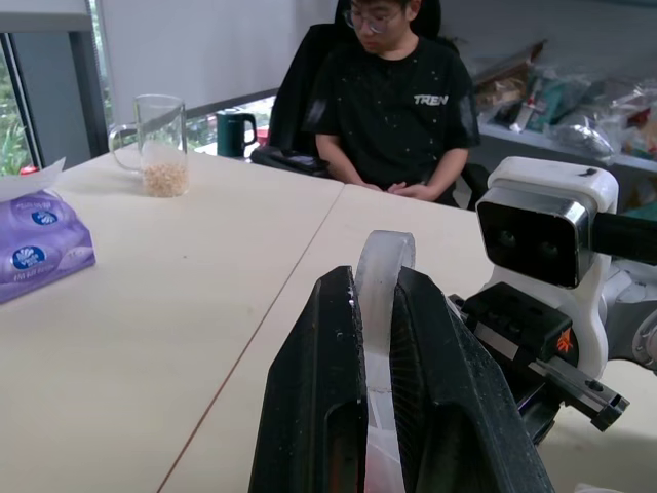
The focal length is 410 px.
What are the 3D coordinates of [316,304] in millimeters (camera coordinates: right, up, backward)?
(-3, -11, -80)

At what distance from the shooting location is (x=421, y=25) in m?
1.074

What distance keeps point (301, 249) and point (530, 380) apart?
33.6 centimetres

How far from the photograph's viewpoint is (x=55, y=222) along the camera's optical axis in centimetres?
34.4

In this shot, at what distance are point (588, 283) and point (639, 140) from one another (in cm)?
145.7

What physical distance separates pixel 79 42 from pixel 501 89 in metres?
1.232

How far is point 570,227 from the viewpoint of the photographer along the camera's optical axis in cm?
14.3

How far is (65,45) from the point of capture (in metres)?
0.738

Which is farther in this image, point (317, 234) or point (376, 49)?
point (376, 49)

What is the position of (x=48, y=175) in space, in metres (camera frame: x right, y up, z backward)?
(-0.235, 0.062, -0.333)

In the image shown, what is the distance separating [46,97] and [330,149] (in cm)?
62.5

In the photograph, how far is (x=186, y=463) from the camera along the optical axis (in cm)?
24.2

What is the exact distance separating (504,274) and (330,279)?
0.422ft

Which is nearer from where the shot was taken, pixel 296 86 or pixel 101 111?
pixel 101 111

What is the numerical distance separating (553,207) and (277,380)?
0.126 metres

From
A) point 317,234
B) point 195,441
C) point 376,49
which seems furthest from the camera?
point 376,49

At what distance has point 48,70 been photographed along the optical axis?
2.441ft

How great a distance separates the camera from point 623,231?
14.1cm

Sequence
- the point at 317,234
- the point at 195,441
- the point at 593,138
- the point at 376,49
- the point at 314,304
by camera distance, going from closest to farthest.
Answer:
the point at 314,304, the point at 195,441, the point at 317,234, the point at 376,49, the point at 593,138

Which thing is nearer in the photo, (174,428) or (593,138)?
(174,428)

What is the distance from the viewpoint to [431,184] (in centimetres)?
106.5

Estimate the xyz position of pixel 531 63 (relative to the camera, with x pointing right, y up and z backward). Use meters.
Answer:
(0.668, 0.620, -1.332)

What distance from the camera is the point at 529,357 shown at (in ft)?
0.511
